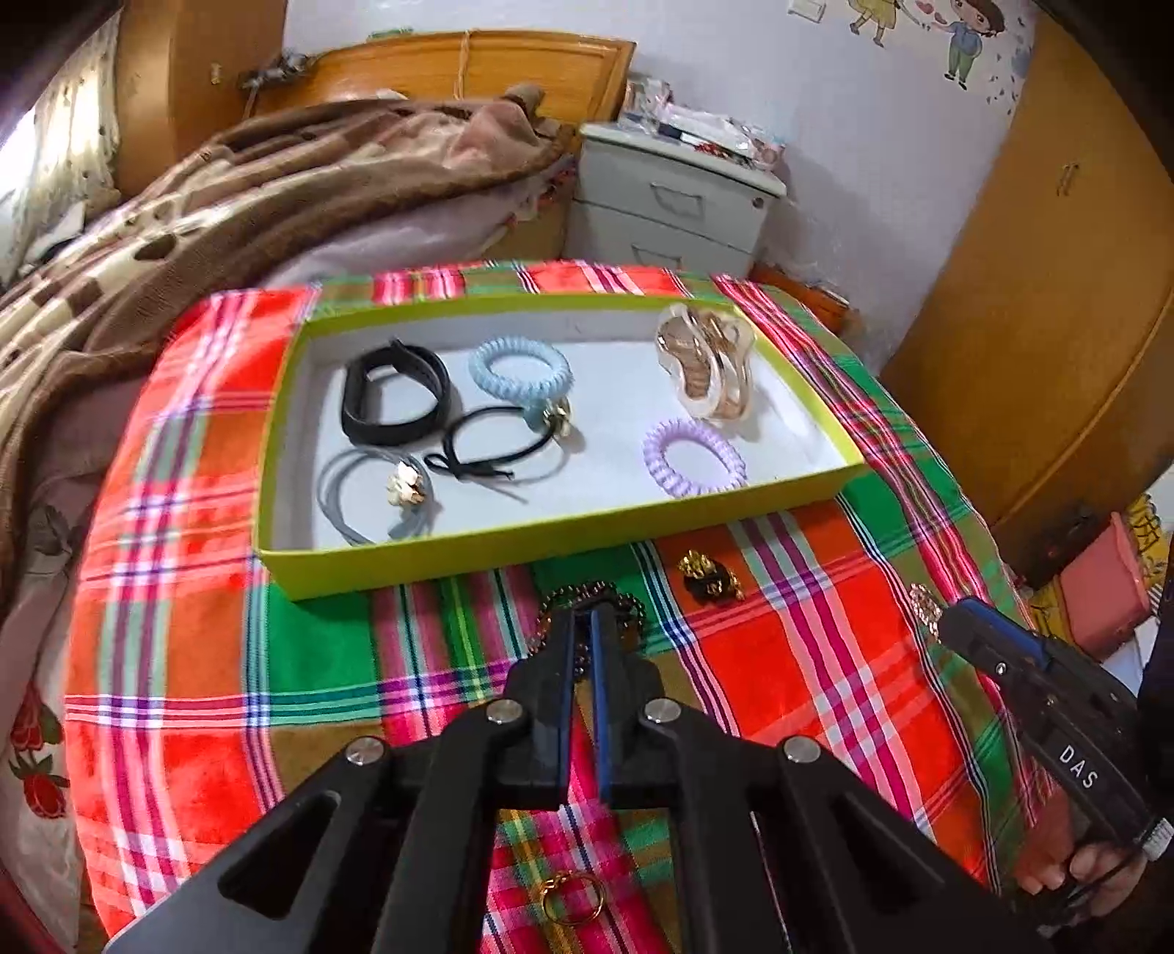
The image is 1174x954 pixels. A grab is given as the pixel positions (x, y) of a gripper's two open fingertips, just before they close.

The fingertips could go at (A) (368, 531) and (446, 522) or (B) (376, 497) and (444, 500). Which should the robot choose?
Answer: B

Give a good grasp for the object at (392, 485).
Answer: [[364, 507], [450, 489]]

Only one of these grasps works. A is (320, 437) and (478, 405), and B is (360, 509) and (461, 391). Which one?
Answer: A

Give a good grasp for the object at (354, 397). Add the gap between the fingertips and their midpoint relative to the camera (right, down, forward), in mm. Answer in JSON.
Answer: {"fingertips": [[359, 467], [457, 365]], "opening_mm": 82, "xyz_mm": [-81, -46, 204]}

